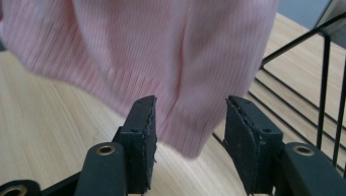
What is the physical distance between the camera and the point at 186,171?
0.832ft

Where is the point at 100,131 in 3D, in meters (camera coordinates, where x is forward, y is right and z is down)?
(0.283, -0.094, 0.043)

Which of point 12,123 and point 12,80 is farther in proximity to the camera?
point 12,80

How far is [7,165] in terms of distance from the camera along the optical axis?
0.818 ft

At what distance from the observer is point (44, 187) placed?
0.235 metres

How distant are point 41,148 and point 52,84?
0.350 feet

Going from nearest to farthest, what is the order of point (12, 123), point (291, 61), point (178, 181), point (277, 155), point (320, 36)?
point (277, 155) < point (178, 181) < point (12, 123) < point (291, 61) < point (320, 36)

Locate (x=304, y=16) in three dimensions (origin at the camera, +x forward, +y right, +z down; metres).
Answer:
(1.315, 0.791, -0.487)

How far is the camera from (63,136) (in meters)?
0.276

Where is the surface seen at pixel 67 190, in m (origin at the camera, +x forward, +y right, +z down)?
(0.064, -0.031, 0.027)

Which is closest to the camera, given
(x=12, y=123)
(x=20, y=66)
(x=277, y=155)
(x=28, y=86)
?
(x=277, y=155)

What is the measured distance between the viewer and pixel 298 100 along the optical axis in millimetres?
333

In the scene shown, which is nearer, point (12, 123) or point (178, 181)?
point (178, 181)

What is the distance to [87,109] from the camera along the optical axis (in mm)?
305

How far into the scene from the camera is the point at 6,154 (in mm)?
257

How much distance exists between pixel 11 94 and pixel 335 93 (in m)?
0.491

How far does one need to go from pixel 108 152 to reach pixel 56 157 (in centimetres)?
23.1

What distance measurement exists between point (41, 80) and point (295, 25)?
496mm

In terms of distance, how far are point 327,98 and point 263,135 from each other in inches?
13.51

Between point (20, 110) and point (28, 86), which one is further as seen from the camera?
point (28, 86)

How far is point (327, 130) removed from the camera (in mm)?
301

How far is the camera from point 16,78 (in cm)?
33.5

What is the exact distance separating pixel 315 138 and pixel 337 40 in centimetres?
154.0
